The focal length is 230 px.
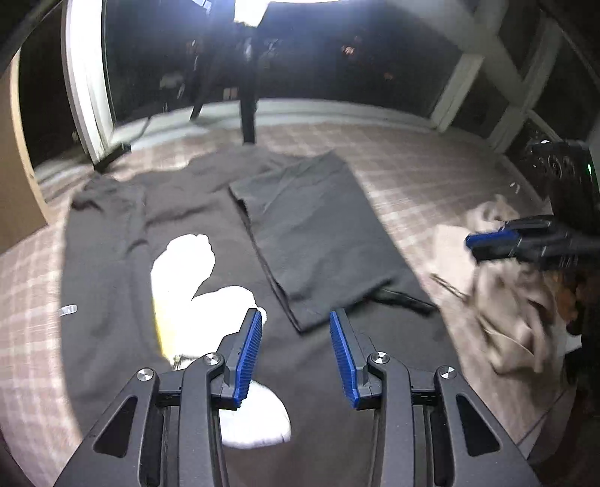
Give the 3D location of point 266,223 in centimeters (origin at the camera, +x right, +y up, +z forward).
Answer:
(-3.0, 2.9, 22.8)

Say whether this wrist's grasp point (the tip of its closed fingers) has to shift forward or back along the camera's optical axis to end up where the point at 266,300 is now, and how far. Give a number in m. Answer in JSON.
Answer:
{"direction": "forward", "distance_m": 0.055}

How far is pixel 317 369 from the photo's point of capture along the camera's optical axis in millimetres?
162

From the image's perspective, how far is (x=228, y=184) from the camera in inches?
9.55

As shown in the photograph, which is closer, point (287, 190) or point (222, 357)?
point (222, 357)

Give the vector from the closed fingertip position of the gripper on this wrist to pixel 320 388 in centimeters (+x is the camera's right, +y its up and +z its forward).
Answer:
(1.8, -6.9, 2.3)

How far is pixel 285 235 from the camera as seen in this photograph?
22.4cm

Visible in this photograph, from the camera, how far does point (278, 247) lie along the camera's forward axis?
0.215 metres

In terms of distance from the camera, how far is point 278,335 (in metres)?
0.172

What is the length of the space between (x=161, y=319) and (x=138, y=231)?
9.7cm

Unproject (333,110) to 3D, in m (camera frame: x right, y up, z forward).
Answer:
(0.078, 0.304, 0.428)

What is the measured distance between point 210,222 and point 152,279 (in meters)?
0.080

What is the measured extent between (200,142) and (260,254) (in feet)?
0.703

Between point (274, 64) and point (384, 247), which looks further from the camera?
point (274, 64)

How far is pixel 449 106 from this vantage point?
1.635ft

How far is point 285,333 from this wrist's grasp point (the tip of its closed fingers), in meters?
0.053

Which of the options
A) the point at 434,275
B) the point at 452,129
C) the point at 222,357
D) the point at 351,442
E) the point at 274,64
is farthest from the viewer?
the point at 452,129

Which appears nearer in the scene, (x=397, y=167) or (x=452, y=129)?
(x=397, y=167)

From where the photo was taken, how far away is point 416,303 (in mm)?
197

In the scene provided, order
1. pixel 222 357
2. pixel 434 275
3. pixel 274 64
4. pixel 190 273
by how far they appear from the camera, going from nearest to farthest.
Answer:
1. pixel 222 357
2. pixel 190 273
3. pixel 434 275
4. pixel 274 64

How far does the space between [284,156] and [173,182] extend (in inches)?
5.73

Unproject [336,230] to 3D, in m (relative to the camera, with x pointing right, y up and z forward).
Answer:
(0.041, 0.022, 0.238)

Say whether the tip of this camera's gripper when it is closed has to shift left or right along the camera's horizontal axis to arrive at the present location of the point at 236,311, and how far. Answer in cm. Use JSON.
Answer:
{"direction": "left", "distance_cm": 4.9}

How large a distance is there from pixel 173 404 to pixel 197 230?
17.6 cm

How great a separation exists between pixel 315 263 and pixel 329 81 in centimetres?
40.3

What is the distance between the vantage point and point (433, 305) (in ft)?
0.660

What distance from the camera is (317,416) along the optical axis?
0.141 meters
